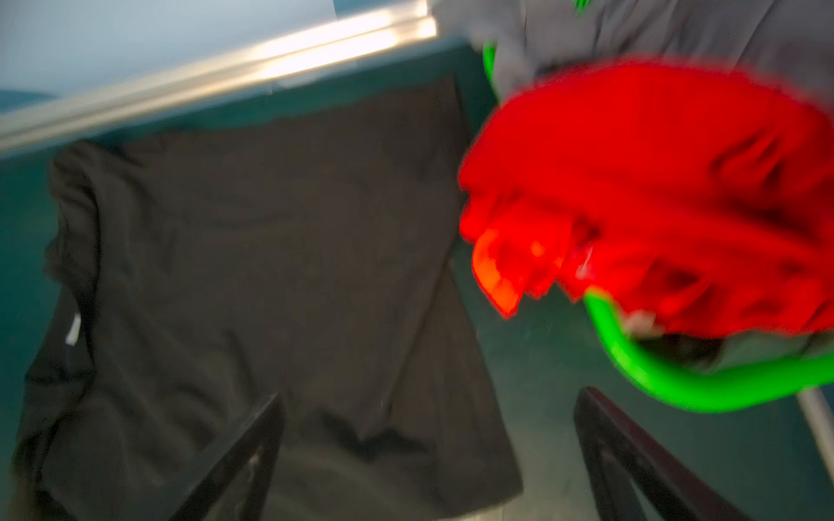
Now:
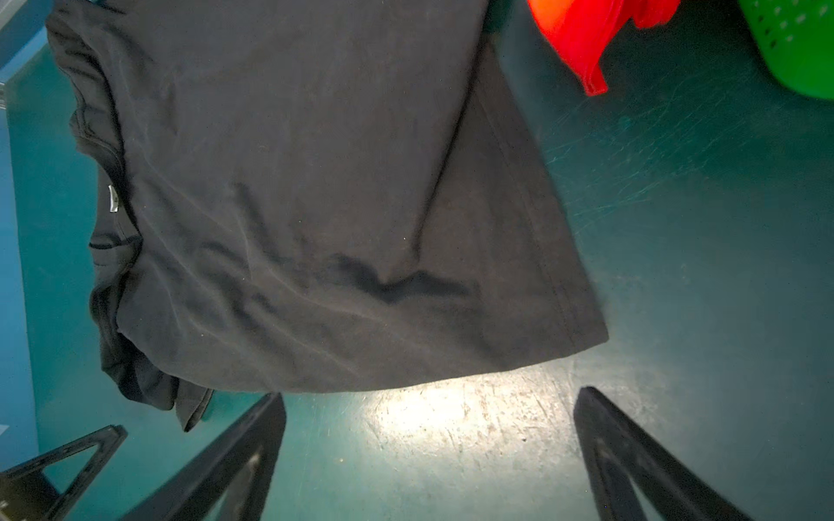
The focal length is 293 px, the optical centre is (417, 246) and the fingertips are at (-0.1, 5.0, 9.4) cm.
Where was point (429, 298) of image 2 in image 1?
[398, 457]
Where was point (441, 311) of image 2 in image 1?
[406, 469]
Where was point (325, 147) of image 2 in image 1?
[319, 315]
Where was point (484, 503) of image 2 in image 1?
out of view
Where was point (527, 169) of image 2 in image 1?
[471, 356]
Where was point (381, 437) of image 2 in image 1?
out of view
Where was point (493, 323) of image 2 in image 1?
[445, 479]
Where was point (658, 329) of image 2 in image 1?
[554, 485]
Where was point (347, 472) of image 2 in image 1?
out of view
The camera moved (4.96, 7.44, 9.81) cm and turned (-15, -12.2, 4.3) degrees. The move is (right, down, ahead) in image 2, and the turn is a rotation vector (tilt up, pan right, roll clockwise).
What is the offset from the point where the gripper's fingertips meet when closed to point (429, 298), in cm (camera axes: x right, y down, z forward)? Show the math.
In image 1: (398, 457)
Lens distortion: small, but non-square pixels can throw off triangulation
Depth by eye ≈ 23.5 cm
Right of the camera ≈ 1.0 cm
Down from the camera ≈ 4.0 cm
Offset = (right, down, depth) − fingertips = (1.0, 4.0, 23.5) − (-0.1, 5.0, 9.4) = (1.1, -1.0, 14.1) cm
Between the fingers? no
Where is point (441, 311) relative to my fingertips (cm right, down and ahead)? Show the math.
In image 1: (406, 469)
Lens distortion: small, but non-square pixels can throw off triangulation
Depth by eye ≈ 23.2 cm
Right of the camera ≈ 1.9 cm
Down from the camera ≈ 4.9 cm
Offset = (right, down, depth) − fingertips = (1.9, 4.9, 23.2) − (-0.1, 5.0, 9.4) = (2.0, -0.1, 13.8) cm
Between the fingers? no
